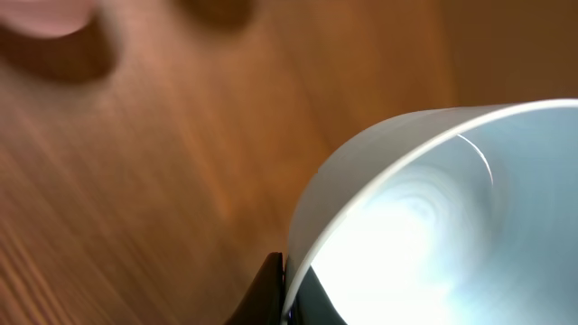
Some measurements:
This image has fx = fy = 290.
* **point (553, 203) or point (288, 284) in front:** Point (288, 284)
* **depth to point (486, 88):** 39.1 cm
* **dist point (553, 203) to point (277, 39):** 24.2 cm
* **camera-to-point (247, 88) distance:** 26.7 cm
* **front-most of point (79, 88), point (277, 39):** Point (79, 88)
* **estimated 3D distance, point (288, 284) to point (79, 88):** 21.1 cm
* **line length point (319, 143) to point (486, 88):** 26.0 cm
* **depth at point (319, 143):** 31.0 cm
